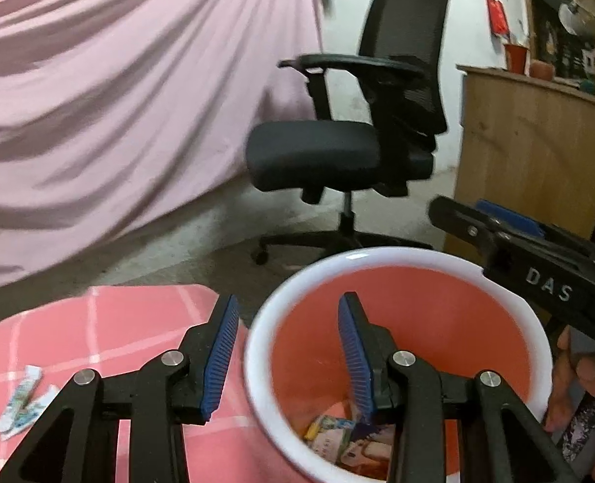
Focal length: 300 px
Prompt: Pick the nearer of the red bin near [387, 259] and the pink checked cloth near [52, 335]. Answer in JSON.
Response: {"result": "pink checked cloth"}

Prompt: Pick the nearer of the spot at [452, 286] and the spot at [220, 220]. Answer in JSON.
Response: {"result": "spot at [452, 286]"}

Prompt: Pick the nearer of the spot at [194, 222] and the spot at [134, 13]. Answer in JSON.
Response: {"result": "spot at [134, 13]"}

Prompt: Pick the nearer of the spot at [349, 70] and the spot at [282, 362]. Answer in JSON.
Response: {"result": "spot at [282, 362]"}

